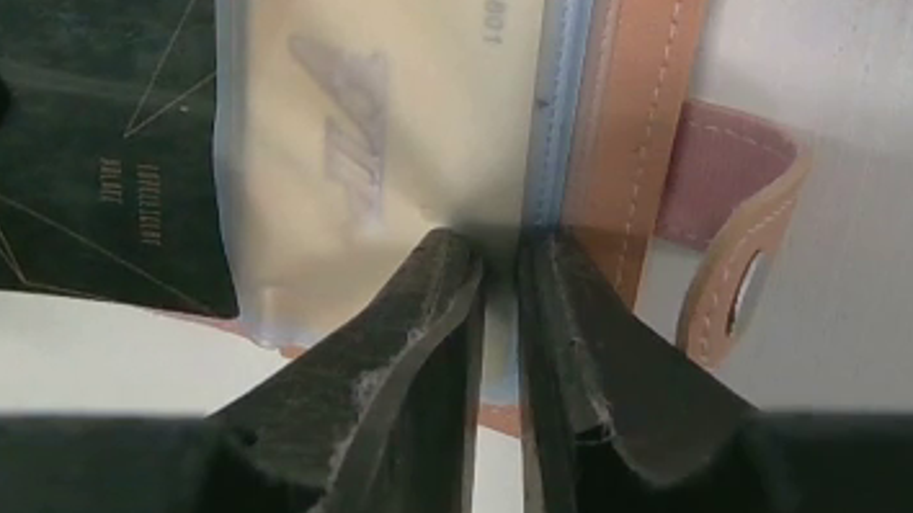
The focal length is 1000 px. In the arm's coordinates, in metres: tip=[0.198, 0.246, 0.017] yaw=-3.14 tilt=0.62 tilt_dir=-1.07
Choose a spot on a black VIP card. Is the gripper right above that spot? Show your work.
Black VIP card: pixel (86, 199)
Spot straight below the gripper: (514, 254)
Offset right in the picture ≈ -0.067 m
Offset up in the picture ≈ 0.004 m
Picture right, in the arm's axes = (cos(yaw), sin(yaw)) = (cos(-3.14), sin(-3.14)) = (-1.000, -0.002)
Picture up, in the arm's axes = (-sin(yaw), cos(yaw)) = (0.002, -1.000)
Move = offset right × picture right + offset up × picture up = -0.067 × (-1.000, -0.002) + 0.004 × (0.002, -1.000) = (0.067, -0.004) m
Goal = tip + move = (0.198, 0.246) + (0.067, -0.004) = (0.265, 0.242) m
Distance to move = √(0.067² + (-0.004)²) = 0.067 m
Lined up (within 0.02 m)? 0.067 ≥ 0.02, so no
